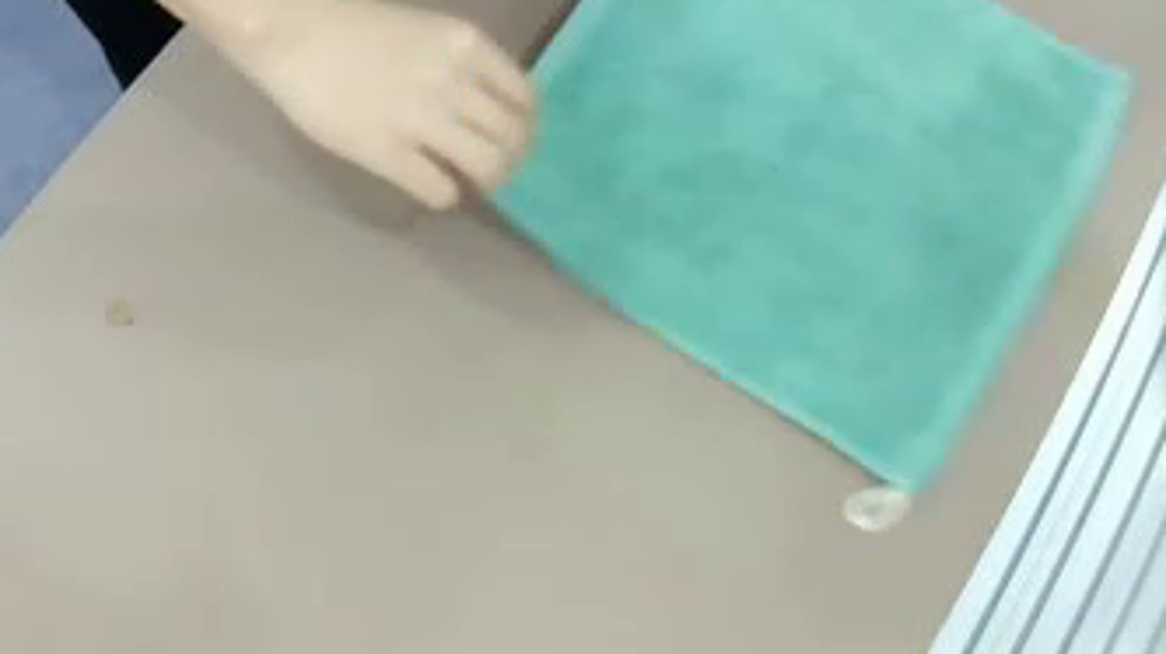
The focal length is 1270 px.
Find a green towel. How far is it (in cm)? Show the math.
Pixel: (814, 162)
Endpoints: (585, 0), (1032, 300)
Size in the image = sqrt((1032 - 585)^2 + (300 - 0)^2) = 538 px
Actual size: about 33.6 cm
Distance from the camera = focal length * actual size / size in the image = 1270 * 33.6 / 538 = 79.3 cm
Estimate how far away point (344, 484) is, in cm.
70.4
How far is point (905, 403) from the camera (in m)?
0.707
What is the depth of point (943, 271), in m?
0.733
